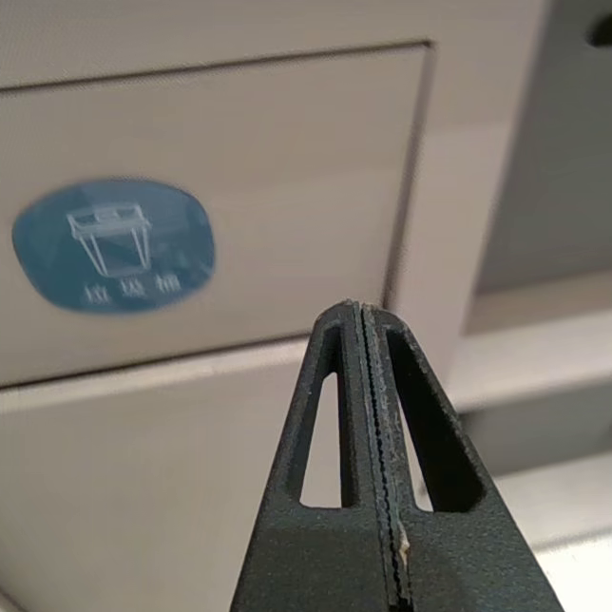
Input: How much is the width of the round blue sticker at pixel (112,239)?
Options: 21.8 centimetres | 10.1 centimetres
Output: 10.1 centimetres
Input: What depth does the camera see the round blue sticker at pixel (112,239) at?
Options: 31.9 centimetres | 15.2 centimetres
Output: 31.9 centimetres
